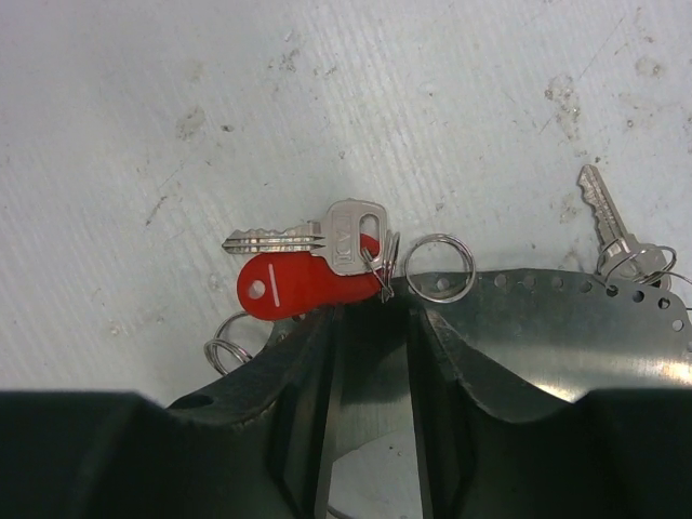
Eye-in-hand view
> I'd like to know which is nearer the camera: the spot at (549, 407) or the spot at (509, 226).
spot at (549, 407)
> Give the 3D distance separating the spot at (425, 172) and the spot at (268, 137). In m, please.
0.052
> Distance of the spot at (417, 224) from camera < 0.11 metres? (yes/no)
no
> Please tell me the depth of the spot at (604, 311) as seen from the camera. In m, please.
0.158
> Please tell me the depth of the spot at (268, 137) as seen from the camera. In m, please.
0.153
